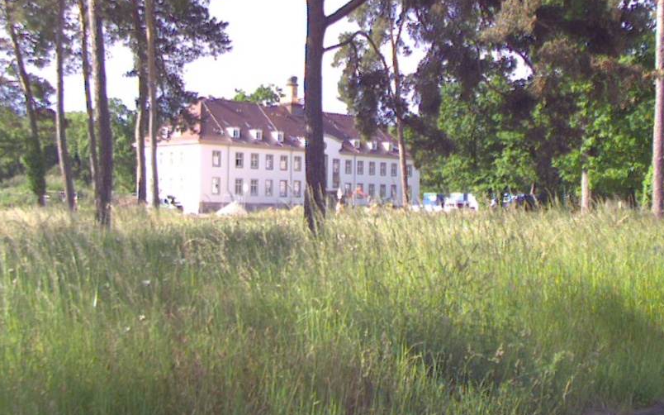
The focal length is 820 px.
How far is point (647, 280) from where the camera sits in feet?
23.3

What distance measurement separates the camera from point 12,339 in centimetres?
466

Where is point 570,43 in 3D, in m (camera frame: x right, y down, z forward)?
(3.60, -2.40, 12.59)

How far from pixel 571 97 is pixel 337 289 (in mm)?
11133

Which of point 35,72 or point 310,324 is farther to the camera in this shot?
point 35,72

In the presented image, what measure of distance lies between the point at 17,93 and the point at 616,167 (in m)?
41.9

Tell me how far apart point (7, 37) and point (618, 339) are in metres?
56.3

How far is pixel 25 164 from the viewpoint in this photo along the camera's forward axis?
168 ft

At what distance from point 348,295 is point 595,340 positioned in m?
2.06

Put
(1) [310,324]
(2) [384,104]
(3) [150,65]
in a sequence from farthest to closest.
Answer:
1. (3) [150,65]
2. (2) [384,104]
3. (1) [310,324]

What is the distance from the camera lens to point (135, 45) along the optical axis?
159ft

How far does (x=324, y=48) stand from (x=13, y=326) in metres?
13.1

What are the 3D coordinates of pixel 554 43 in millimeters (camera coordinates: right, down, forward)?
(3373, -2397, 12634)

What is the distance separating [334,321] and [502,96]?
1216 centimetres

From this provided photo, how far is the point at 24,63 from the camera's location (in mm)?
56005

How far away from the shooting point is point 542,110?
14.7 meters

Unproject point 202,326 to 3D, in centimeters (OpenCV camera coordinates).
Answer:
(-78, 68, 488)

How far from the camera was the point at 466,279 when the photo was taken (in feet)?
19.7

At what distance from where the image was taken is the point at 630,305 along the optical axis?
7.15 metres

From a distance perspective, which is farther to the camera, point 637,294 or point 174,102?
point 174,102

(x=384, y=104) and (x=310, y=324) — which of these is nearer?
(x=310, y=324)

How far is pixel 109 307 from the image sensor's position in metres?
5.15

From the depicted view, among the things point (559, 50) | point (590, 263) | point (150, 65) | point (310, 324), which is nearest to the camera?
point (310, 324)
